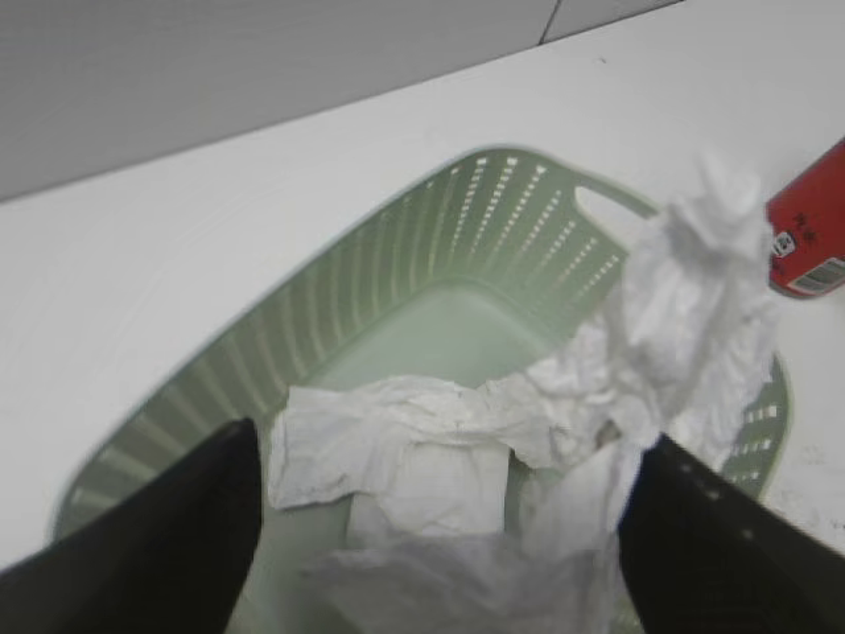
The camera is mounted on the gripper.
> to get to the can at (808,210), which way does the gripper go and how far on each axis
Use cm.
Right: 17.3 cm, up: 0.5 cm and forward: 19.6 cm.
> Going 35 cm along the direction the fingers point: short of the basket at (473,274) still? True or false?
False.
> Does the extended centerline of the gripper come within 5 cm of the basket at (473,274)? True or false?
True.
